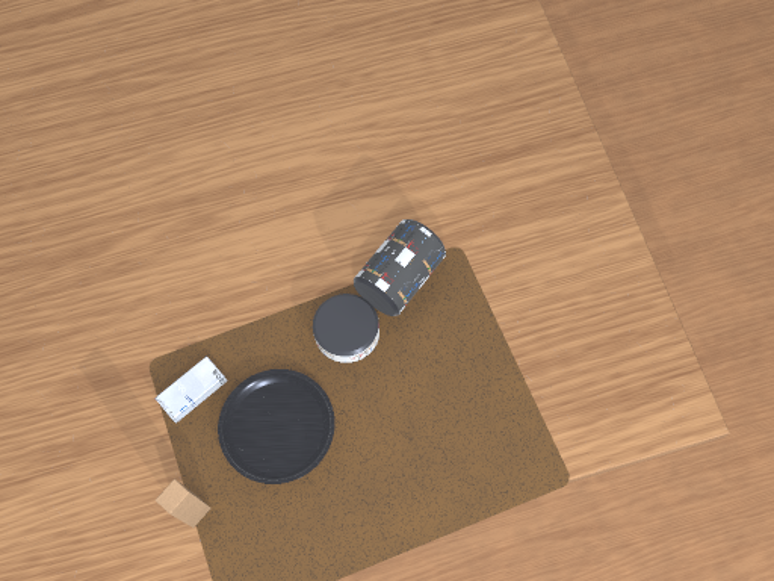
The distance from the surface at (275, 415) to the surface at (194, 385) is 4.3 in.
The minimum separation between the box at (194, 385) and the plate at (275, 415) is 0.8 in.
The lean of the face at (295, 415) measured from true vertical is 90 deg.
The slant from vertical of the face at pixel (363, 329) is 90 deg.
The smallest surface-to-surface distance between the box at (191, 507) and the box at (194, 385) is 3.8 in.
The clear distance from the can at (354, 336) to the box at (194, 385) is 4.9 in.
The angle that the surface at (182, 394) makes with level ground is 0 deg.
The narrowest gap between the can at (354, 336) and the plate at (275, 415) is 1.4 in.
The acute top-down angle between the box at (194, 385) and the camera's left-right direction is 42 deg.
